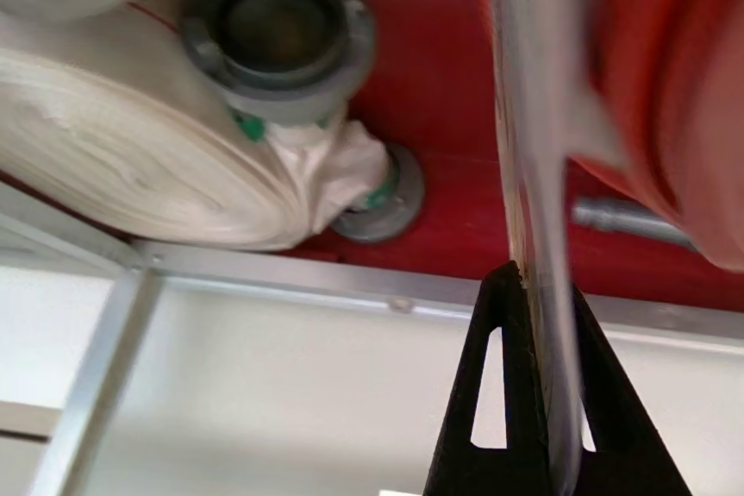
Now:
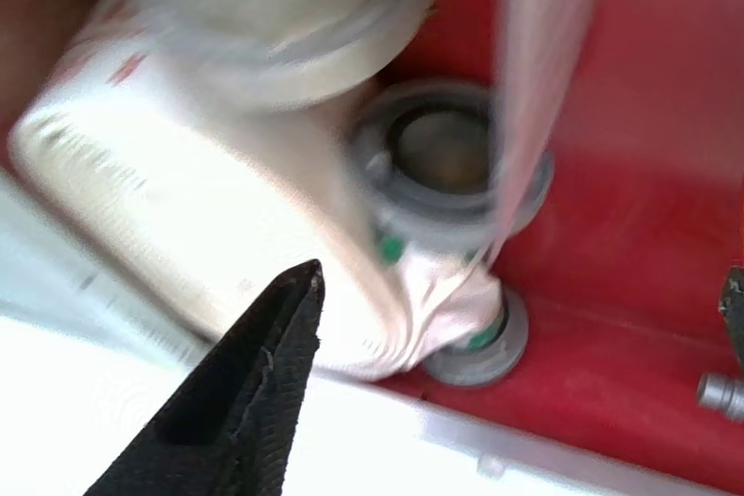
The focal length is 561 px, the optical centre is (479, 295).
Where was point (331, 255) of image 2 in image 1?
[189, 143]
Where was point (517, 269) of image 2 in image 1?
[398, 128]
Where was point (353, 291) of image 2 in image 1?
[228, 173]
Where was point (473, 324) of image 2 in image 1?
[364, 185]
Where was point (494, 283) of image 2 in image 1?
[377, 145]
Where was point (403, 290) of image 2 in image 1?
[279, 164]
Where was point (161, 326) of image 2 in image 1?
[79, 233]
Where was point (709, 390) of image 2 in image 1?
[579, 210]
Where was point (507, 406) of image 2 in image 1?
[415, 254]
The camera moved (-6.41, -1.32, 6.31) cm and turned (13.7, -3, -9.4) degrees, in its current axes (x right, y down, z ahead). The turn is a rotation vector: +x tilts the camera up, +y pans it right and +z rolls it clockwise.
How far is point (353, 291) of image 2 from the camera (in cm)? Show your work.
Same point in image 1: (228, 173)
Lens distortion: small
Corrected for the turn = (228, 173) rotated by (-13.7, 3, 9.4) degrees = (281, 275)
Disparity in x = 281 - 353 = -72 px
Pixels from centre = 281 - 479 = -198 px
Depth = (focal length * move right - pixels from centre * move ahead) / disparity = (561 * (-6.41) - (-198) * 6.31) / (-72) = (-3596.01 - (-1249.38)) / (-72) = -2346.63 / (-72) = 32.6 cm
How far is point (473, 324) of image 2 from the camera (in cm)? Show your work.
Same point in image 1: (364, 185)
Lens distortion: small
Corrected for the turn = (364, 185) rotated by (-13.7, 3, 9.4) degrees = (404, 306)
Disparity in x = 404 - 473 = -69 px
Pixels from centre = 404 - 479 = -75 px
Depth = (focal length * move right - pixels from centre * move ahead) / disparity = (561 * (-6.41) - (-75) * 6.31) / (-69) = (-3596.01 - (-473.25)) / (-69) = -3122.76 / (-69) = 45.3 cm
